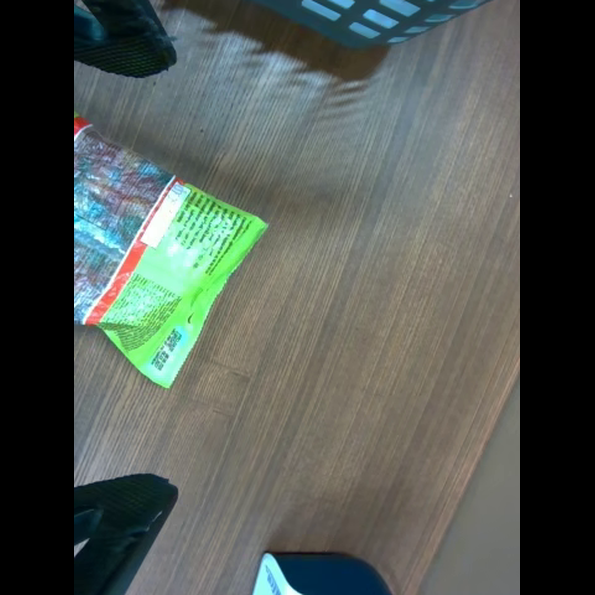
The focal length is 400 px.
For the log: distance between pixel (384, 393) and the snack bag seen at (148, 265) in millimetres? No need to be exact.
251 mm.

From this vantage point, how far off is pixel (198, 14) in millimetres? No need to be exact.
279 mm.

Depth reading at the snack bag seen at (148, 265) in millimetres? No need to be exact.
268 mm.

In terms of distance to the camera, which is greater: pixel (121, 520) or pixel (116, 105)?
Pixel (116, 105).

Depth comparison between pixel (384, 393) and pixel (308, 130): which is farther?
Pixel (384, 393).

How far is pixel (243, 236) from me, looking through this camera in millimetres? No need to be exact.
290 mm.

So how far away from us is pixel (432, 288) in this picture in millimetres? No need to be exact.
389 mm.

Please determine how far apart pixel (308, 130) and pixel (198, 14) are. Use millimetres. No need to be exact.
115 mm.

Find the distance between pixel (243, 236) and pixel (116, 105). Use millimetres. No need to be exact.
128 mm.

